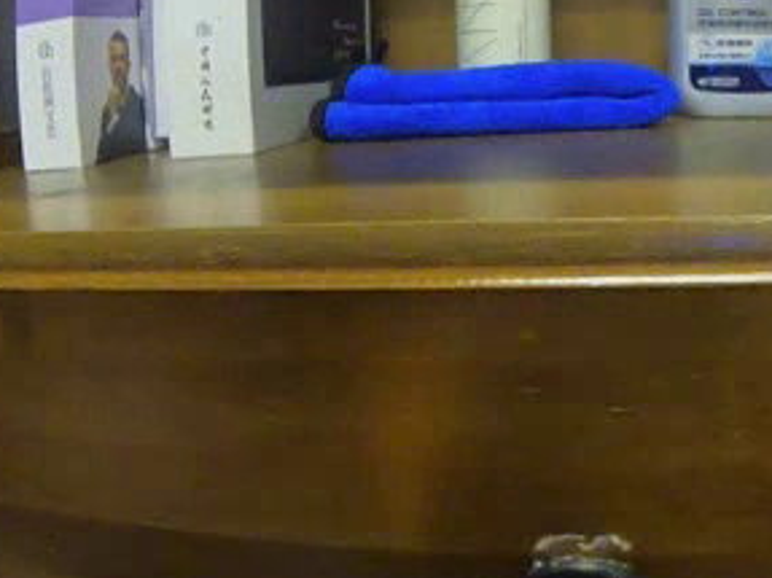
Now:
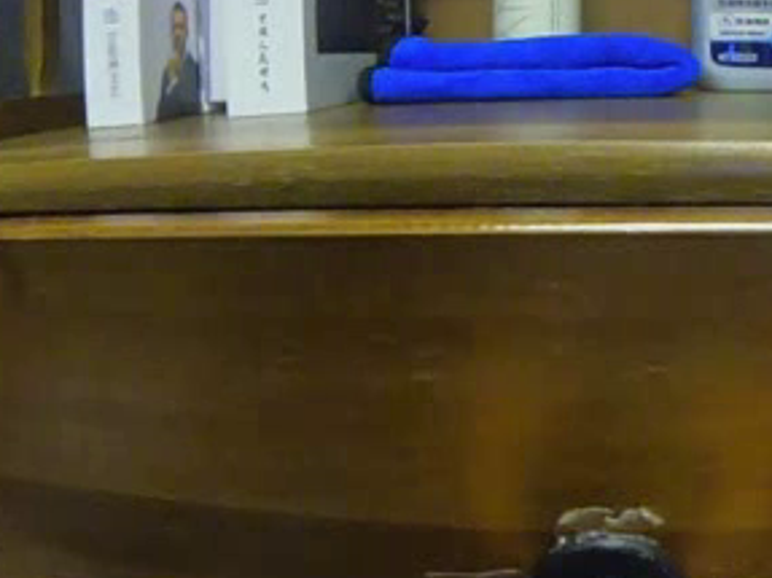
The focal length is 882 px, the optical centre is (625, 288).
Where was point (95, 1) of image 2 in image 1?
[29, 33]
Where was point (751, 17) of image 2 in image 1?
[732, 38]
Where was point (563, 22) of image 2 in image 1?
[532, 46]
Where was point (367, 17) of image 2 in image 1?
[321, 42]
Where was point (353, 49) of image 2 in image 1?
[306, 80]
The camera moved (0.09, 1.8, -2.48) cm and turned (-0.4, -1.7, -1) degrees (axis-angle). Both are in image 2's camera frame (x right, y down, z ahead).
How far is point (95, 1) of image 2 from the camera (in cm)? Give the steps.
Match in image 1: (29, 33)
Lens distortion: too large to triangulate
Depth ~ 29.5 cm
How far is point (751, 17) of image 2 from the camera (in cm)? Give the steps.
Match in image 1: (732, 38)
Lens distortion: too large to triangulate
Depth ~ 38.9 cm
